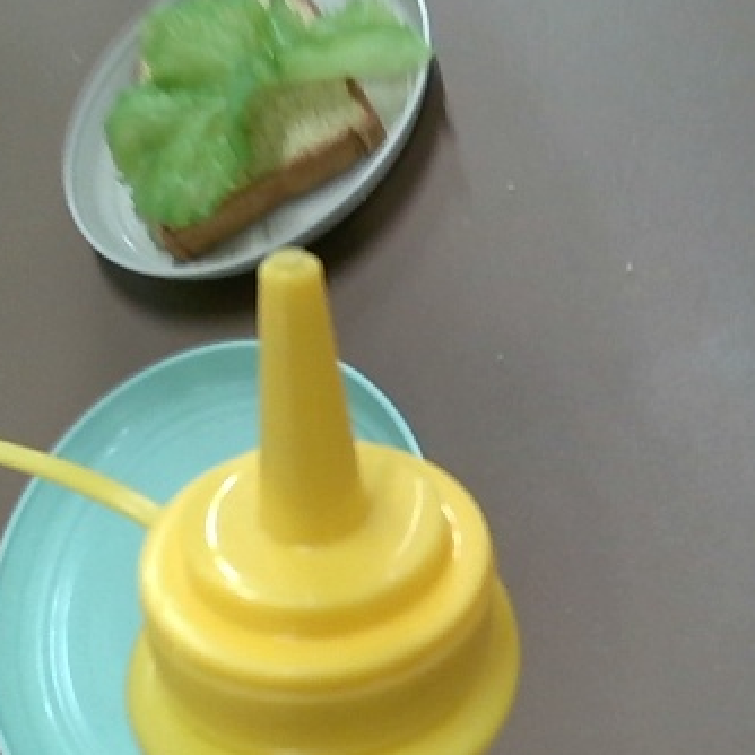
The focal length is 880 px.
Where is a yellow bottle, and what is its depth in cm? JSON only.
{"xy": [324, 674], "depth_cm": 8.4}
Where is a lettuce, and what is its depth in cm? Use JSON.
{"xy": [224, 46], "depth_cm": 41.4}
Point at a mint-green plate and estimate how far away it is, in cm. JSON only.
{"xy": [59, 629], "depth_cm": 36.1}
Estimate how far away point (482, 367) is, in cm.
34.9
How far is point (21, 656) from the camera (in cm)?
35.2
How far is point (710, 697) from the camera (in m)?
0.276
